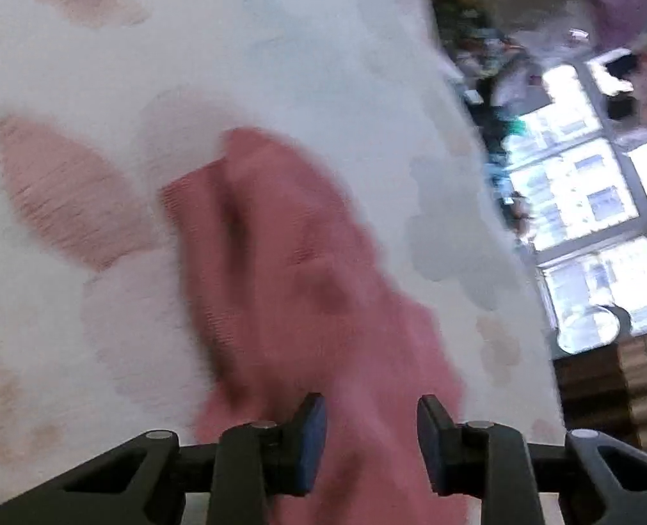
between pixel (201, 305) and pixel (565, 34) which is further from camera
Pixel (565, 34).
In this picture, how far from the camera is pixel (239, 114) (meters)?
About 0.30 m.
How far from the camera would you say pixel (102, 164) is (meters)?
About 0.20 m.
Depth to pixel (620, 229), please. (in meters)
About 2.21 m.
For this image, determine the depth of pixel (594, 10). (in meters)
About 1.22 m.
I'd like the distance from the camera to pixel (489, 93). (in meters)
About 1.72 m.
How far off is pixel (239, 114) from pixel (489, 93) (meters)?
About 1.69 m.
If you stretched a string from pixel (565, 34) straight to pixel (620, 229), how long would it be (meters)?
About 1.32 m.
